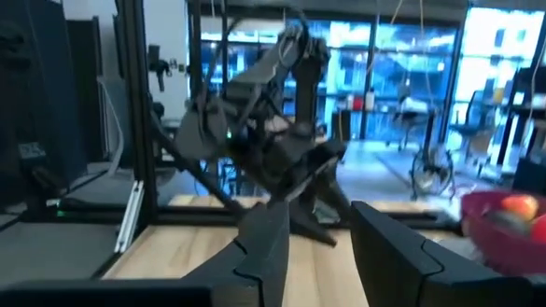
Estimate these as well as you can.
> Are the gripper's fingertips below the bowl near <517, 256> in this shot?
no
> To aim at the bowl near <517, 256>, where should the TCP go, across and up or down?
right: 219mm, down: 139mm
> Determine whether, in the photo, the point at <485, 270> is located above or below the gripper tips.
below
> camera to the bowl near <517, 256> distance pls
311mm
